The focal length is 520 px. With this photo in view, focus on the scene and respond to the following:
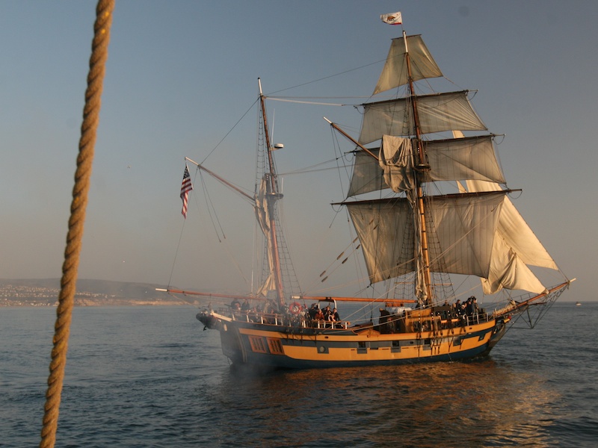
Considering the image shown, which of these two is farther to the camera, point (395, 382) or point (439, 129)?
point (439, 129)

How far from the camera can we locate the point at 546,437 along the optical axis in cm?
2122

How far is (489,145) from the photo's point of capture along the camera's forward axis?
161 ft

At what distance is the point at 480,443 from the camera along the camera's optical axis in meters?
20.2

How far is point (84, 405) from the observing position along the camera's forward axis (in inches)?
1104

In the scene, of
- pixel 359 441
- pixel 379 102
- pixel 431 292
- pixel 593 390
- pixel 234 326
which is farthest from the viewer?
pixel 379 102

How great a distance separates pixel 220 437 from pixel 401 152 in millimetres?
33296

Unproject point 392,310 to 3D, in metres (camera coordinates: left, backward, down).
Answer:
(-7.19, -40.35, 6.72)

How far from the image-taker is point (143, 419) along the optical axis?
24.5m

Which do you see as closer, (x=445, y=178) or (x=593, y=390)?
(x=593, y=390)

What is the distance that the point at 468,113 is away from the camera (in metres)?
51.8

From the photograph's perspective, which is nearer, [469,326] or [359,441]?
[359,441]

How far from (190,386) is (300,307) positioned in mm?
9731

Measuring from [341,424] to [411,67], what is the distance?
42417 mm

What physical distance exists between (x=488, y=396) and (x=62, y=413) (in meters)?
22.4

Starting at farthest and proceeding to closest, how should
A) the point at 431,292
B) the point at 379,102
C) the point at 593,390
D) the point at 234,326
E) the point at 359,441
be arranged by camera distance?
the point at 379,102, the point at 431,292, the point at 234,326, the point at 593,390, the point at 359,441

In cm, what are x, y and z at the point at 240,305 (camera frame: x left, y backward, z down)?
(468, -4180, 648)

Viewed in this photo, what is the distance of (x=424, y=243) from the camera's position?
46404 millimetres

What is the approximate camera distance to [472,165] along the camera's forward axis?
49826 millimetres

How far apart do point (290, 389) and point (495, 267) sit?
24019 mm

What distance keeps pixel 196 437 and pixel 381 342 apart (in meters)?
19.0

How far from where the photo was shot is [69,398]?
30039 mm

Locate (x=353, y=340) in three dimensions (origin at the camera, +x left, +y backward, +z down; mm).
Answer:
(-3833, -36926, 8211)
